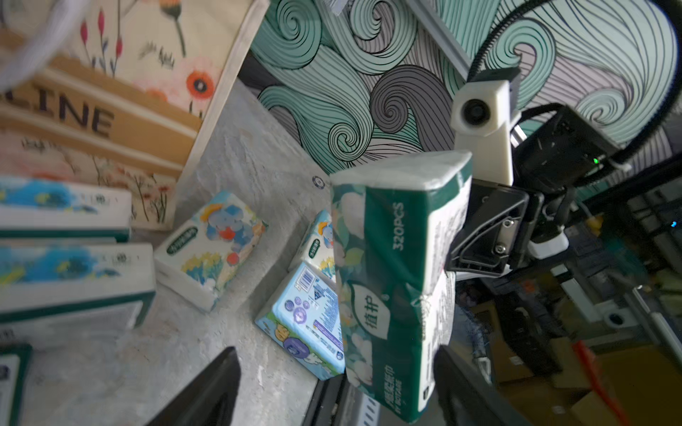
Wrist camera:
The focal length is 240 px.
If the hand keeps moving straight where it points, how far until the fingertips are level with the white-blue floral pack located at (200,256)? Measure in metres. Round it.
0.18 m

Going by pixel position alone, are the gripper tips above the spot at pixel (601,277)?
no

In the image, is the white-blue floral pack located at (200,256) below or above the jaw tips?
above

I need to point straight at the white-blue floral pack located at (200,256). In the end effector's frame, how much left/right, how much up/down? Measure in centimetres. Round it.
17 cm left and 9 cm down

